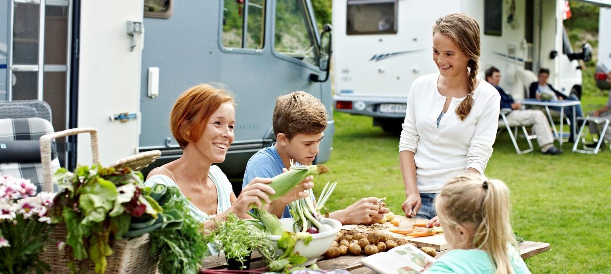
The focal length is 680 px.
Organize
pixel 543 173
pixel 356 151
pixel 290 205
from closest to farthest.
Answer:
pixel 290 205 < pixel 543 173 < pixel 356 151

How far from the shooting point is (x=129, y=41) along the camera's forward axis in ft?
15.5

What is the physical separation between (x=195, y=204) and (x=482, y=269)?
3.72 feet

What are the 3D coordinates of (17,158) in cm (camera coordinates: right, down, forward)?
(-150, 11, 352)

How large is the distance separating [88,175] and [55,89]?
3.26 m

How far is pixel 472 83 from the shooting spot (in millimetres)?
2832

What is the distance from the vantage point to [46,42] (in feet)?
14.6

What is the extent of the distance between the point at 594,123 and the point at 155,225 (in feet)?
32.9

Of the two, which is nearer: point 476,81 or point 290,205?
point 290,205

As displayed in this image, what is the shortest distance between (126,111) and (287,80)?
2177 mm

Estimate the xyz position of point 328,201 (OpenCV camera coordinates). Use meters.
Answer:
(0.23, 0.66, 6.95)

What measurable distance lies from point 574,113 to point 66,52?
8494 mm

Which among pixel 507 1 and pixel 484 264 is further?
pixel 507 1

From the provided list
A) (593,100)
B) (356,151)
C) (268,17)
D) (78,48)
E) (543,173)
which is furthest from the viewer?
(593,100)

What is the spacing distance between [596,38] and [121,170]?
28780mm

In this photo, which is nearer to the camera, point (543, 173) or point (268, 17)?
point (268, 17)

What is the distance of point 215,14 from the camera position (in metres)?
5.74

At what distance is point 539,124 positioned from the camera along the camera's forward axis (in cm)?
999

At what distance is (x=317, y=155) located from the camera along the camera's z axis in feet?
22.6

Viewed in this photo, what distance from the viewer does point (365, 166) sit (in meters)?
9.23

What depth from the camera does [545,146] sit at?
1005cm

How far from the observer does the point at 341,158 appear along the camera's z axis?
991cm

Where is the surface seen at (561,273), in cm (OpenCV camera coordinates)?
(175, 93, 463)
